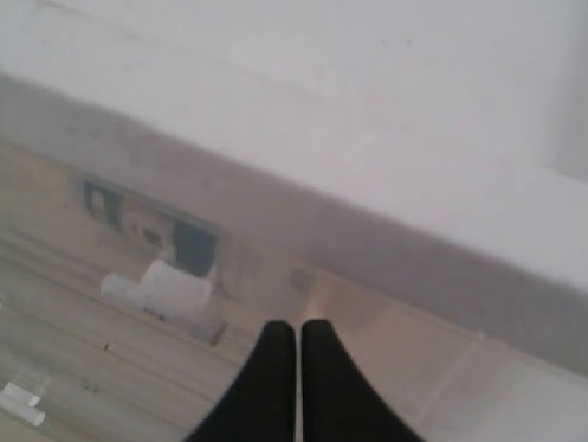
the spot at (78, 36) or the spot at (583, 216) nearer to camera the spot at (583, 216)
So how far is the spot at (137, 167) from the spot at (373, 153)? about 3.8 centimetres
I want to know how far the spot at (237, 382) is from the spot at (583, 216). about 5.6 centimetres
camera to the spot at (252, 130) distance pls about 8.8 centimetres
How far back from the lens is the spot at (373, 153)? about 8.4 centimetres
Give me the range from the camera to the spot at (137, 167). about 9.4 centimetres
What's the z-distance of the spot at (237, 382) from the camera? about 9.2 centimetres
